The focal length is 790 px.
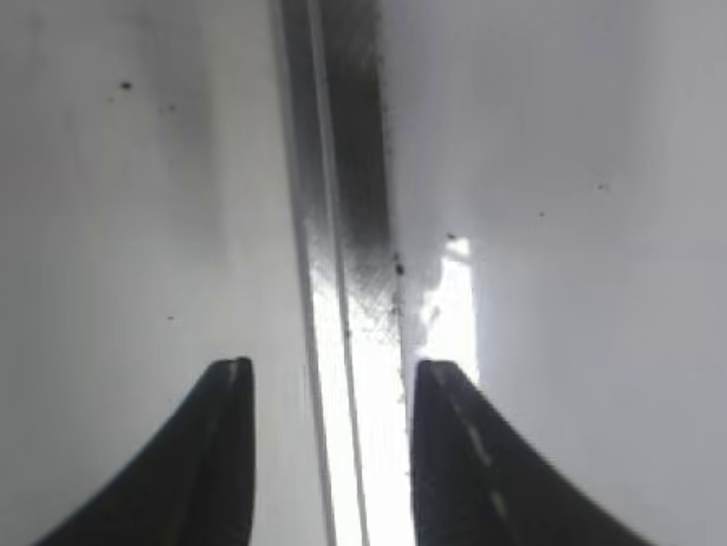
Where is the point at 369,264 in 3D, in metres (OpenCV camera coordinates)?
(0.001, -0.002, 0.158)

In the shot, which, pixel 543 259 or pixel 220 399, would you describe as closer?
pixel 220 399

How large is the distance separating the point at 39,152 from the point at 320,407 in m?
0.077

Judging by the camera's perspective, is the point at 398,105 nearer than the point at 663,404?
Yes

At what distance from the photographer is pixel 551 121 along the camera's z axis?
0.493 ft

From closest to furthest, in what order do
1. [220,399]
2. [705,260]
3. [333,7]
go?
[220,399], [333,7], [705,260]

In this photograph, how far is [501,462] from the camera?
9.0 centimetres

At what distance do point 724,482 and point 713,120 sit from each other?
0.256 ft

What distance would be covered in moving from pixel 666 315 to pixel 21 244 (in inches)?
5.08

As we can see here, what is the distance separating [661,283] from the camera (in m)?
0.163

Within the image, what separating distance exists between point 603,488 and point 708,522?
0.025 meters

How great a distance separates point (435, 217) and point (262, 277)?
3.6cm

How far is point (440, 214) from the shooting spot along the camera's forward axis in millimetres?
155

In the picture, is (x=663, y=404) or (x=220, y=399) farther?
(x=663, y=404)

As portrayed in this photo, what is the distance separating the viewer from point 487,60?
14.6 cm

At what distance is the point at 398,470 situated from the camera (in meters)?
0.175

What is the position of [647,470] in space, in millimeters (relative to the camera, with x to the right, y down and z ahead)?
(59, 41, 177)

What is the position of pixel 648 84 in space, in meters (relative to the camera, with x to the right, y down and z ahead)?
(0.052, -0.035, 0.149)

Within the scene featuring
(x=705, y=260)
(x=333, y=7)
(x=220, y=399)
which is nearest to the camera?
(x=220, y=399)

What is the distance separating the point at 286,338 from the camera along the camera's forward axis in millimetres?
164

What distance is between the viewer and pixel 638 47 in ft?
0.481

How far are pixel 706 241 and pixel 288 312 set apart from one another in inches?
3.26

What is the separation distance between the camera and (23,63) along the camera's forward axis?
142 mm
